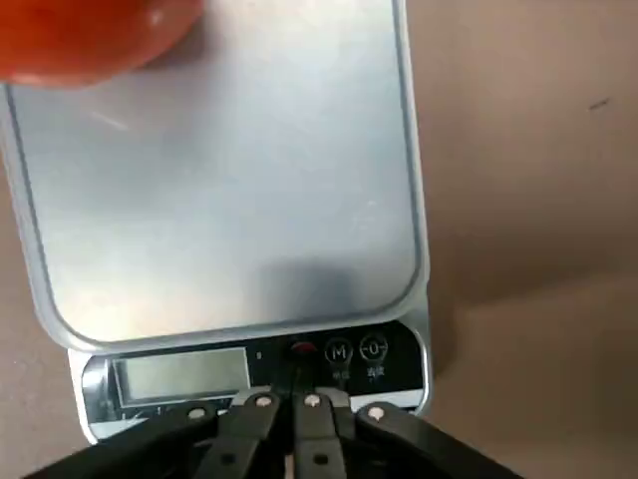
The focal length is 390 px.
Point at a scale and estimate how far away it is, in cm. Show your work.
Pixel: (217, 202)
Endpoints: (21, 233), (421, 195)
Apparent span = √((421 − 21)² + (233 − 195)²) = 402 px
True span ≈ 14.2 cm
Depth = focal length × true span / apparent span = 390 × 14.2 / 402 = 13.8 cm
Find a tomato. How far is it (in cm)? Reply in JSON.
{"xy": [56, 42], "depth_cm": 8.6}
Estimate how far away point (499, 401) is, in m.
0.19
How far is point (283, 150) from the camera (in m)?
0.14
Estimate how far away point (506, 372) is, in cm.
18.5
